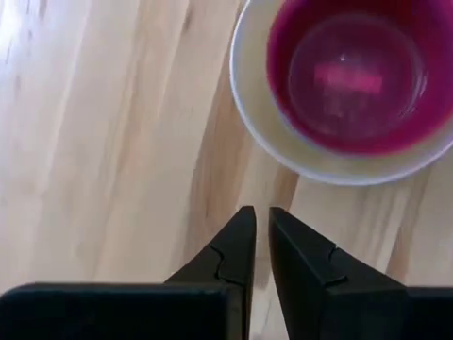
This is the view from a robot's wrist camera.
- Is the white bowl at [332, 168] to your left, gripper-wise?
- no
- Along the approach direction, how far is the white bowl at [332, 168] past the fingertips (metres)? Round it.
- 0.09 m
